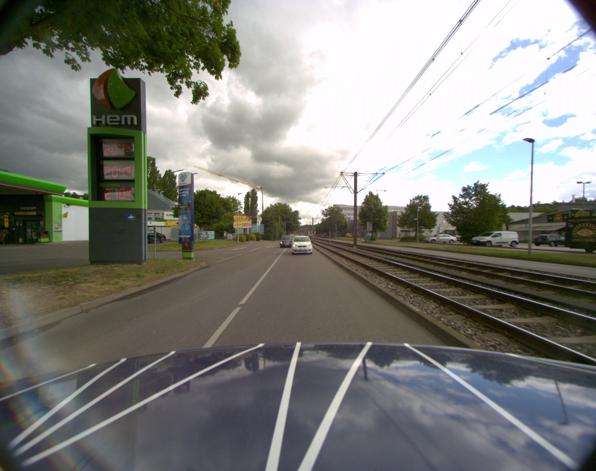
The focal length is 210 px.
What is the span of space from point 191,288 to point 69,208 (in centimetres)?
2260

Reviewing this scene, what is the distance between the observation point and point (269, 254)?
18413mm

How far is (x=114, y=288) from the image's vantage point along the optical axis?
5.95 meters

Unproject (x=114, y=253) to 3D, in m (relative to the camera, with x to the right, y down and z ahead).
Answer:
(-7.22, 0.61, 8.21)

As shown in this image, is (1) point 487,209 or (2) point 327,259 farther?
(1) point 487,209

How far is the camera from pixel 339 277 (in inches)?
315

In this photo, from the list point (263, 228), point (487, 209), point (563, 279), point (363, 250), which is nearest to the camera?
point (563, 279)

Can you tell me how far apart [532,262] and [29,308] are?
2291 centimetres

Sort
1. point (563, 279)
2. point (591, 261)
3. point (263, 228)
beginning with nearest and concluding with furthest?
point (563, 279), point (591, 261), point (263, 228)

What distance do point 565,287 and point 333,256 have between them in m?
10.2

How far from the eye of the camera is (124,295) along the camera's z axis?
5.68m

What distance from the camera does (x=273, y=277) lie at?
8.46 metres

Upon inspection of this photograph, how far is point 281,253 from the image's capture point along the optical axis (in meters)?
18.9

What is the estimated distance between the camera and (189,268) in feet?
31.3

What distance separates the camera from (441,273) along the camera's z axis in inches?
320

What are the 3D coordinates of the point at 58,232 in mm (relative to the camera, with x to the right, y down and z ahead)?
(-21502, -455, 18692)

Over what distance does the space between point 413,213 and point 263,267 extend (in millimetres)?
36254

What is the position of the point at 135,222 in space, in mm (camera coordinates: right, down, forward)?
(-6547, -633, 8371)

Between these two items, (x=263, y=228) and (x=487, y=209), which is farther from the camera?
(x=263, y=228)

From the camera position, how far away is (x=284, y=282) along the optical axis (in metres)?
7.36

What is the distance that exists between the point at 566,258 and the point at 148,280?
74.3 feet

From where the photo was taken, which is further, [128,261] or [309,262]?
[309,262]

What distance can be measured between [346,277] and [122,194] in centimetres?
949
